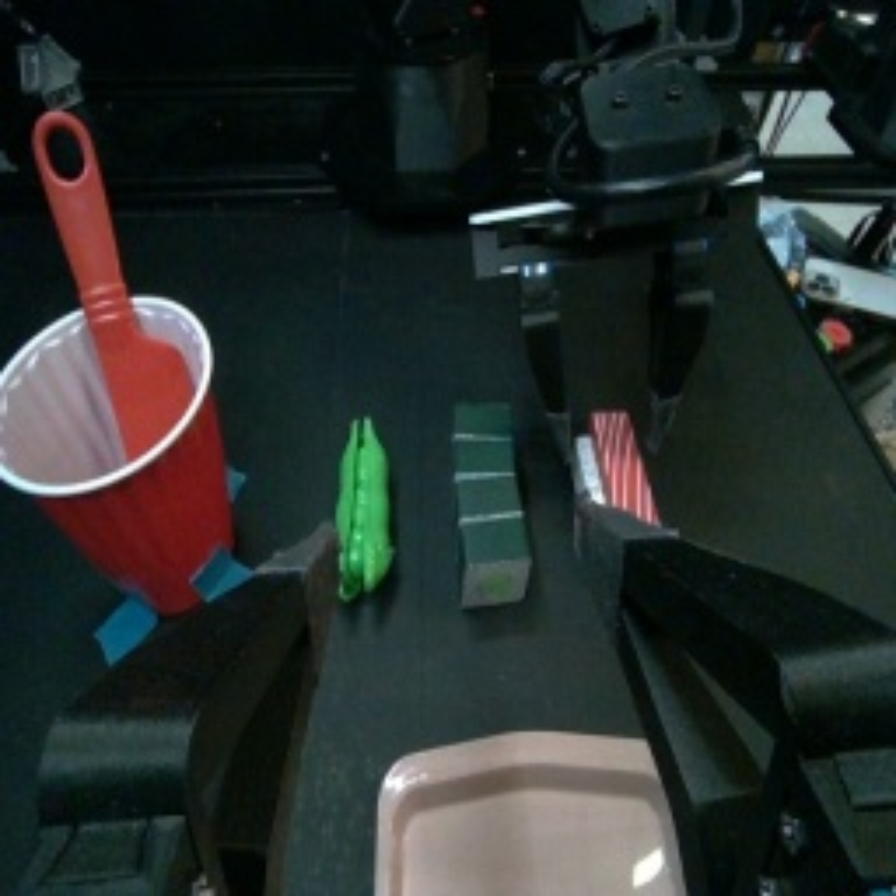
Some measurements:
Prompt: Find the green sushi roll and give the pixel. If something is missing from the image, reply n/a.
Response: (365,516)

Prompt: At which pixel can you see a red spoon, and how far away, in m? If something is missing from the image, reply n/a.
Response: (85,222), 0.282 m

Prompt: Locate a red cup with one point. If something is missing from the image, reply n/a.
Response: (106,418)

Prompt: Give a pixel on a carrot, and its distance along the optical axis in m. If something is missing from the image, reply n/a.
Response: n/a

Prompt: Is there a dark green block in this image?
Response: yep

